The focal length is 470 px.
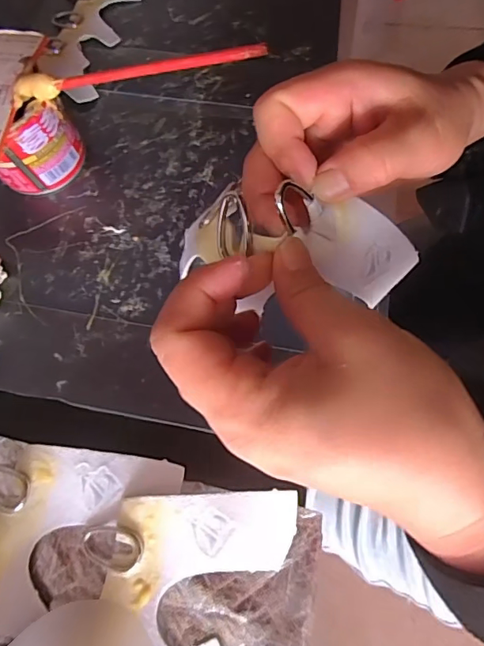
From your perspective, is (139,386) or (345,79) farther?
(139,386)

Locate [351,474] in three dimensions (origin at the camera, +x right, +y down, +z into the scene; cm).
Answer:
(3.2, 4.2, 14.4)

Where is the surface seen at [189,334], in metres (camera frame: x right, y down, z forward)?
(-0.016, 0.002, 0.154)

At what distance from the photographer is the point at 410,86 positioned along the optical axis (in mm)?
183

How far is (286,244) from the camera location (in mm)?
181

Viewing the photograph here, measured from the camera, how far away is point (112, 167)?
1.087 ft

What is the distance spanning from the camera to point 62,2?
371mm

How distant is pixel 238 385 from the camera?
0.15m

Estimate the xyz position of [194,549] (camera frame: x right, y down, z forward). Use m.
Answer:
(-0.023, 0.113, 0.267)

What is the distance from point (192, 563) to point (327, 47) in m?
0.36

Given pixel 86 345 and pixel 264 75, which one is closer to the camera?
pixel 86 345

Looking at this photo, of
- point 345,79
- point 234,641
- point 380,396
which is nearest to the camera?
point 380,396

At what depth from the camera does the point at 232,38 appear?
351mm

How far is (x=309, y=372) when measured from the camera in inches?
5.95

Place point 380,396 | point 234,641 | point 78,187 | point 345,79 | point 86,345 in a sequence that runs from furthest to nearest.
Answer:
point 78,187, point 86,345, point 234,641, point 345,79, point 380,396

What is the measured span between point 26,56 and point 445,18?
137.3 centimetres

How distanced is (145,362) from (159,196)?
0.380 feet

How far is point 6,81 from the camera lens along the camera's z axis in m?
0.27

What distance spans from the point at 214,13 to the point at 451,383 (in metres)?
0.36

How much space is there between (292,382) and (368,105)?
0.12m

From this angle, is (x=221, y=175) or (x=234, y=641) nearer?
(x=234, y=641)

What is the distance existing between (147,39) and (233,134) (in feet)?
0.40

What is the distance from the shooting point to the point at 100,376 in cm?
28.9
